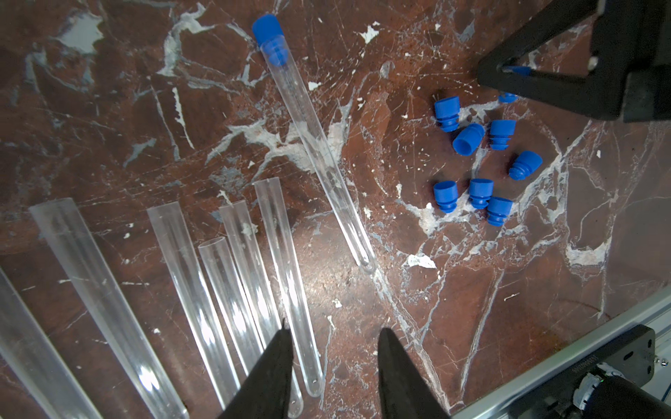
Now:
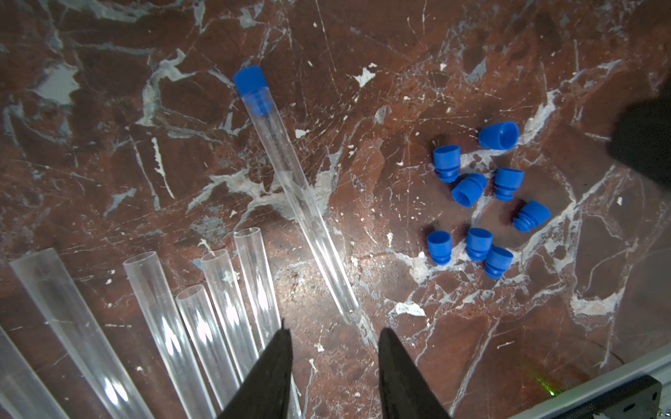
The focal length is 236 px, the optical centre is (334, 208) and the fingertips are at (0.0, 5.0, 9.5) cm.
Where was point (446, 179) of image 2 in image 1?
[447, 128]
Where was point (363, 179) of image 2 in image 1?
[372, 131]
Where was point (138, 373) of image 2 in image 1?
[155, 336]
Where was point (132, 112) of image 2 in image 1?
[154, 62]
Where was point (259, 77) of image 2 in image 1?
[276, 25]
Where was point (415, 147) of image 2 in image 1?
[417, 101]
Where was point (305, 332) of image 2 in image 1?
[323, 287]
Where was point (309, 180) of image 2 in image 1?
[324, 131]
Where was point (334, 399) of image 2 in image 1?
[353, 359]
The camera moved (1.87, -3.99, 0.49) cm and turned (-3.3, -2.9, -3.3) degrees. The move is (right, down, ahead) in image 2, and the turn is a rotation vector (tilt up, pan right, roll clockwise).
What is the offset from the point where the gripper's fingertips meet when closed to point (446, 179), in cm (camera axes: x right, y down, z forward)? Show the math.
Match in image 1: (447, 128)
Lens distortion: small
Corrected for the turn = (447, 128) rotated by (3.3, 2.9, 3.3) degrees = (470, 118)
Parallax in y = 118 - 179 = -61 px
Pixels from centre = 118 - 208 = -90 px
Depth = (focal length × move down - pixels from centre × move ahead) / parallax = (236 × (-3.99) - (-90) × 0.49) / (-61) = (-941.64 - (-44.1)) / (-61) = -897.54 / (-61) = 14.7 cm
Right of the camera = (x - centre x) × depth / focal length = (446 - 334) × 14.7 / 236 = 7.0 cm
Down from the camera = (y - centre y) × depth / focal length = (179 - 208) × 14.7 / 236 = -1.8 cm
From the fingertips = (right, down, depth) - fingertips = (7.0, -1.8, 14.7) - (0.0, 5.0, 9.5) = (7.0, -6.8, 5.2) cm
Between the fingers? no
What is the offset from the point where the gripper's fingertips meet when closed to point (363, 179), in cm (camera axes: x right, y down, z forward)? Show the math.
Match in image 1: (372, 131)
Lens distortion: small
Corrected for the turn = (372, 131) rotated by (3.3, 2.9, 3.3) degrees = (390, 118)
Parallax in y = 118 - 179 = -61 px
Pixels from centre = 118 - 208 = -90 px
Depth = (focal length × move down - pixels from centre × move ahead) / parallax = (236 × (-3.99) - (-90) × 0.49) / (-61) = (-941.64 - (-44.1)) / (-61) = -897.54 / (-61) = 14.7 cm
Right of the camera = (x - centre x) × depth / focal length = (363 - 334) × 14.7 / 236 = 1.8 cm
Down from the camera = (y - centre y) × depth / focal length = (179 - 208) × 14.7 / 236 = -1.8 cm
From the fingertips = (right, down, depth) - fingertips = (1.8, -1.8, 14.7) - (0.0, 5.0, 9.5) = (1.8, -6.8, 5.2) cm
Between the fingers? no
